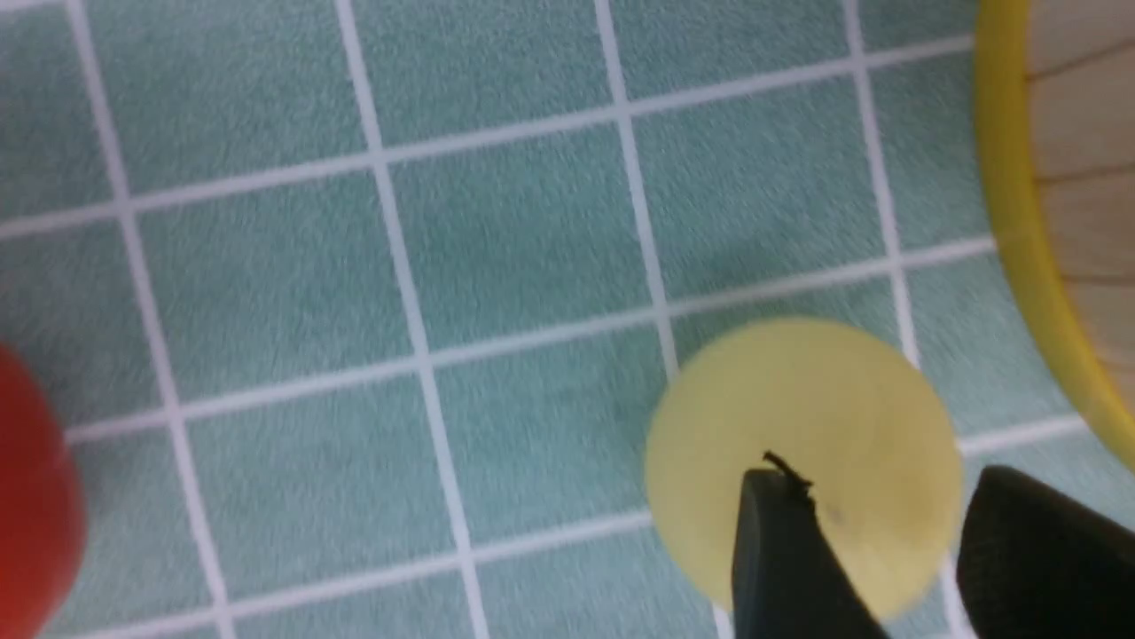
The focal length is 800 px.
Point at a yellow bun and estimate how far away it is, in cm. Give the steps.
Position in the image: (798, 389)
Opposite edges: (646, 456), (961, 477)
Size in the image = sqrt((961 - 646)^2 + (477 - 456)^2) = 316 px
Real size: about 5.5 cm
Depth = focal length * real size / size in the image = 800 * 5.5 / 316 = 13.9 cm
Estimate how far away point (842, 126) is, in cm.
16.1
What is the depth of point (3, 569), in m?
0.117
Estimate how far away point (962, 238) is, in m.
0.164
